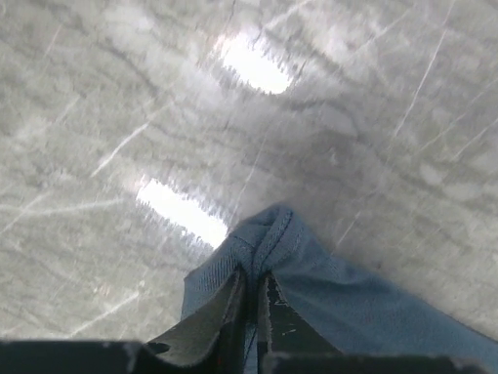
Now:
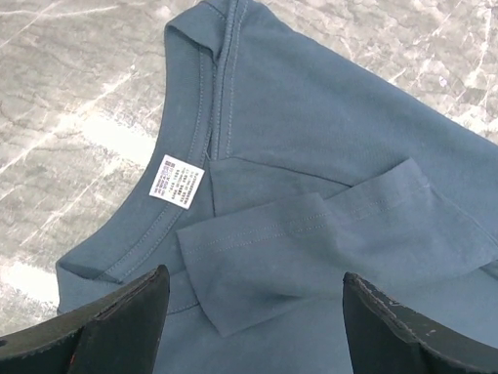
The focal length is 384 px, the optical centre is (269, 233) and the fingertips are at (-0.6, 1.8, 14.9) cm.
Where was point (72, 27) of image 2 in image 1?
[64, 228]
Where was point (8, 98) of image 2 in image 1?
out of view
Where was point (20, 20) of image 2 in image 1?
[0, 217]
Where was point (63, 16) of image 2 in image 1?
[53, 212]
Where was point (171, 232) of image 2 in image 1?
out of view
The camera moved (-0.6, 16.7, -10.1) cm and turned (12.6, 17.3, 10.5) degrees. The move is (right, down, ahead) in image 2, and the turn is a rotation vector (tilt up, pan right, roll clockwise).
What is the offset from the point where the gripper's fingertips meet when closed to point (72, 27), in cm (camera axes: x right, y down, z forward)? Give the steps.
Same point in image 1: (64, 228)
Lens distortion: small
With the camera's turn undone = (64, 228) rotated by (-12.6, -17.3, -10.5) degrees = (-120, 386)
Parallax in y = 386 - 27 = 359 px
Pixels from centre = 386 - 233 = 153 px
Depth = (focal length * move down - pixels from centre * move ahead) / parallax = (384 * 16.7 - 153 * (-10.1)) / 359 = (6412.8 - (-1545.3)) / 359 = 7958.1 / 359 = 22.2 cm
Right of the camera ~ -11.6 cm
Down from the camera ~ -12.1 cm
Offset = (right, down, depth) - fingertips = (-11.6, -12.1, 22.2) - (-0.6, 1.8, 14.9) = (-11.0, -13.9, 7.3) cm
Between the fingers? no
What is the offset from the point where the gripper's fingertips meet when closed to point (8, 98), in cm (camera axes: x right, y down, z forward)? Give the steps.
Same point in image 1: out of view, so can't triangulate
Depth ~ 21.2 cm
Right of the camera ~ -14.7 cm
Down from the camera ~ -7.6 cm
Offset = (right, down, depth) - fingertips = (-14.7, -7.6, 21.2) - (-0.6, 1.8, 14.9) = (-14.1, -9.4, 6.3) cm
Between the fingers? no
